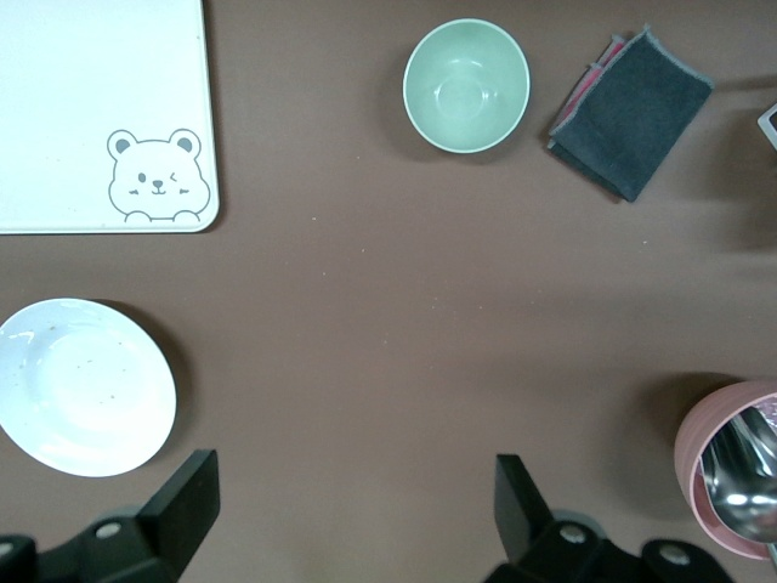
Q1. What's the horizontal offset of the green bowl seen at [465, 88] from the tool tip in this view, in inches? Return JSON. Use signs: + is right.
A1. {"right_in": 3.6}

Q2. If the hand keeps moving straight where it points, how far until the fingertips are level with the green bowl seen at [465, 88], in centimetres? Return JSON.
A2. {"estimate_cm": 34.9}

